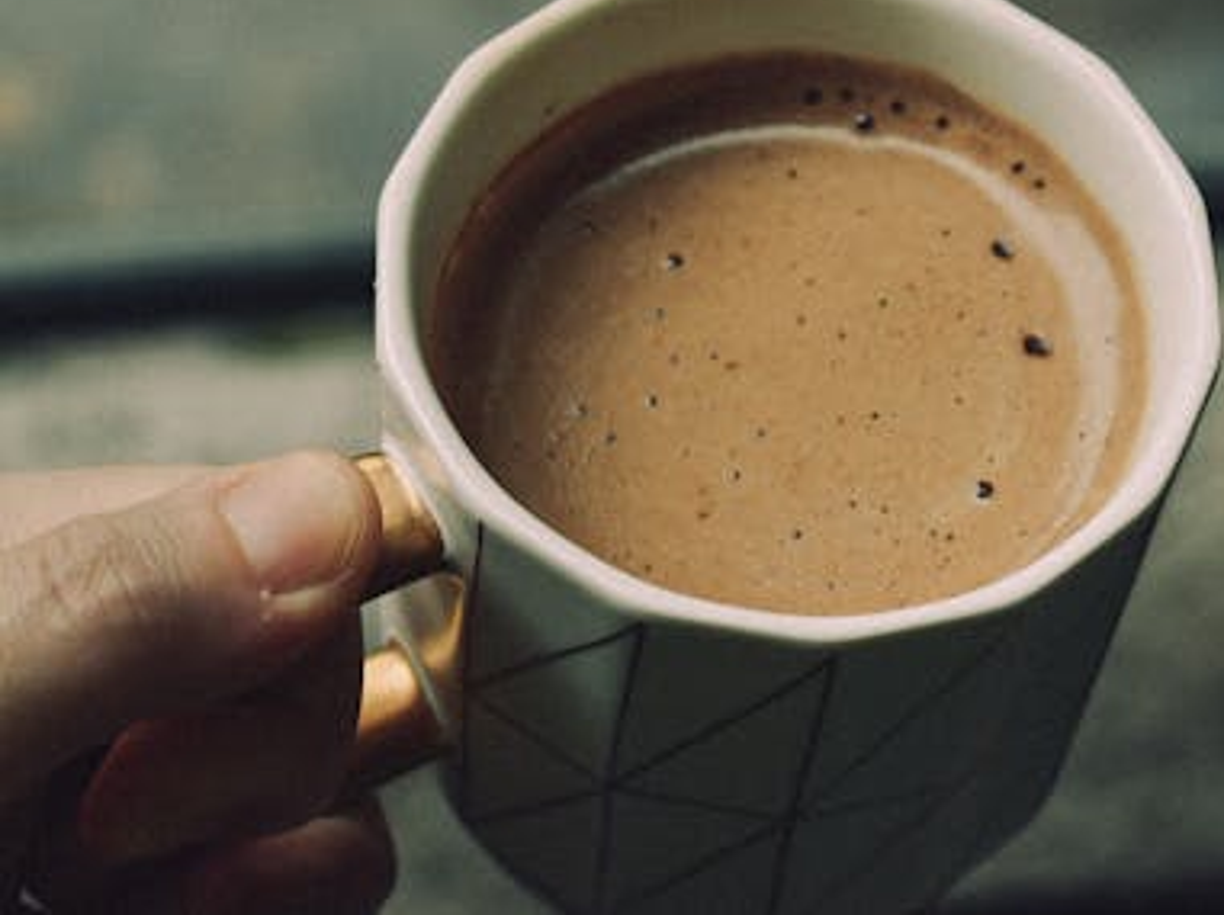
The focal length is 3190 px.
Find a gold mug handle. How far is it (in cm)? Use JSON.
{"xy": [393, 666], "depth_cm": 33.5}
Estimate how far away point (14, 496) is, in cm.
36.6
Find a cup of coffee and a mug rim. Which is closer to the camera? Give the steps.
Cup of coffee: at (769, 428), depth ≈ 33.5 cm
Mug rim: at (711, 611), depth ≈ 28.8 cm
Depths: 28.8 < 33.5
Closer to the camera: mug rim
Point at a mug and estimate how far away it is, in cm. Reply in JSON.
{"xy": [724, 688], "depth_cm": 29.5}
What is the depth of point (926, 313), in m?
0.346
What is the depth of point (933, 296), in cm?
34.9
